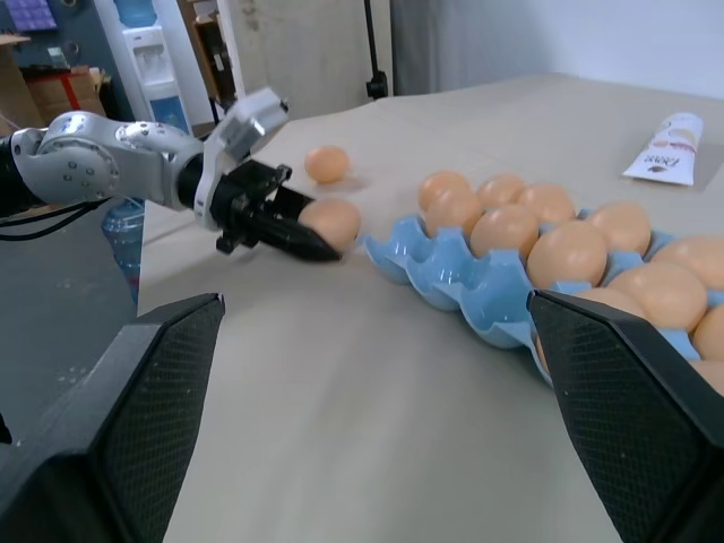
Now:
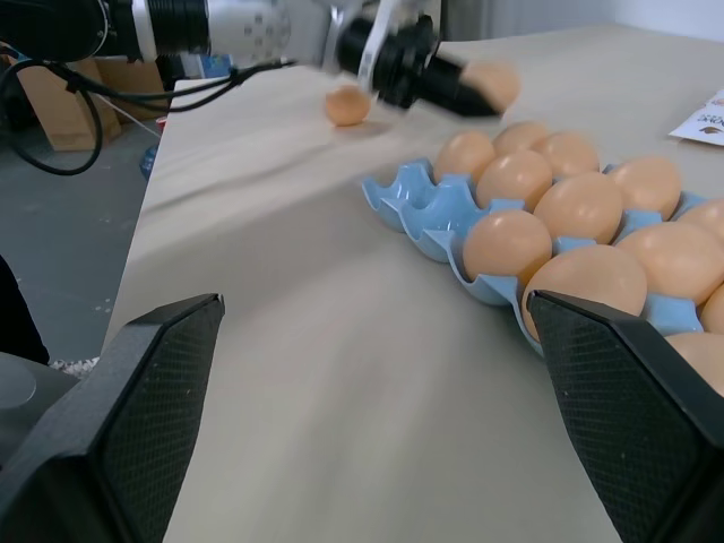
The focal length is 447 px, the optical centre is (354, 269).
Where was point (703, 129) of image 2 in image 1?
[650, 168]
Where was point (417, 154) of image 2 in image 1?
[407, 209]
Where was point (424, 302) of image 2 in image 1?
[439, 351]
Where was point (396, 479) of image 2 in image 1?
[451, 527]
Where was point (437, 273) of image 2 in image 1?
[446, 322]
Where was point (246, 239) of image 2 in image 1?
[253, 303]
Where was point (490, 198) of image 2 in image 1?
[487, 249]
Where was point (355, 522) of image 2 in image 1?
out of view
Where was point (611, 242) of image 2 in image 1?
[601, 282]
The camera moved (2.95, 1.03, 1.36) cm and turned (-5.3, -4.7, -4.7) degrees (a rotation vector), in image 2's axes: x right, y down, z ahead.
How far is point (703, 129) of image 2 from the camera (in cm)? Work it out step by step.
Same point in image 1: (650, 168)
Lens distortion: small
With the camera's turn undone = (650, 168) rotated by (5.3, 4.7, 4.7) degrees = (724, 144)
Parallax in x = 724 - 703 = 21 px
Pixels from centre = 724 - 354 = 370 px
Depth = (focal length * move right - pixels from centre * move ahead) / parallax = (447 * 2.95 - 370 * 1.36) / 21 = (1318.65 - 503.2) / 21 = 815.45 / 21 = 38.8 cm
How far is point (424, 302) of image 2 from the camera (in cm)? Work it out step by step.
Same point in image 1: (439, 351)
Lens distortion: small
With the camera's turn undone = (439, 351) rotated by (5.3, 4.7, 4.7) degrees = (471, 318)
Parallax in x = 471 - 424 = 47 px
Pixels from centre = 471 - 354 = 117 px
Depth = (focal length * move right - pixels from centre * move ahead) / parallax = (447 * 2.95 - 117 * 1.36) / 47 = (1318.65 - 159.12) / 47 = 1159.53 / 47 = 24.7 cm
